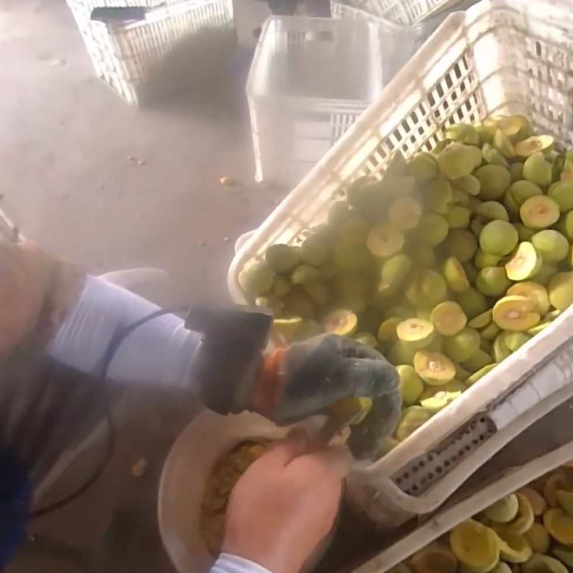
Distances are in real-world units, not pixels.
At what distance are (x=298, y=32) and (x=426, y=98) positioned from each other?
1.02 meters

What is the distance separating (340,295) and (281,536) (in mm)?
372

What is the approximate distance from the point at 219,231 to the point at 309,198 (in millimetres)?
780

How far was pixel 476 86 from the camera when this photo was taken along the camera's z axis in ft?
1.90

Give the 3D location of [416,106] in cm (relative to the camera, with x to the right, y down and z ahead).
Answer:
(18.4, -25.4, 53.7)

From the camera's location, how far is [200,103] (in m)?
1.50

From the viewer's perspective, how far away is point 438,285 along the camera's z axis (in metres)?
0.51

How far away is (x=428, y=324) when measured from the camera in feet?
1.65

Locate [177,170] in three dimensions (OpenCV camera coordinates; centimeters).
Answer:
(-34.3, -36.9, 125.6)

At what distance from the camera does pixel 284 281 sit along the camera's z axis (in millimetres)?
580

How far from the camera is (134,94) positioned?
1.49 meters

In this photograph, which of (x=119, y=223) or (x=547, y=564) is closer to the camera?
(x=547, y=564)

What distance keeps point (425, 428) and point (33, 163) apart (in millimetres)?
1519

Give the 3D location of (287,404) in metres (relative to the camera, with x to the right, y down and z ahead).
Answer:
(0.001, 0.097, 0.325)

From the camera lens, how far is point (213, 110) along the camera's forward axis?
4.921 ft

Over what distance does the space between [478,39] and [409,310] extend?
0.38 meters

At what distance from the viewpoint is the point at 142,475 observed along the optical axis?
76.7cm

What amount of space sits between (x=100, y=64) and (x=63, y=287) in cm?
160.0

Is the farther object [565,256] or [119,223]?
[119,223]

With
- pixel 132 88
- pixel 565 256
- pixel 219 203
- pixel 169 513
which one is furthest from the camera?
pixel 132 88

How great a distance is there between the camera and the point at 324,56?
4.750 feet

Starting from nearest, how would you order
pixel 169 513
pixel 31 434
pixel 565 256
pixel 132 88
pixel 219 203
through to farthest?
1. pixel 31 434
2. pixel 565 256
3. pixel 169 513
4. pixel 219 203
5. pixel 132 88

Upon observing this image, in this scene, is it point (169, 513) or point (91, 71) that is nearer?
point (169, 513)
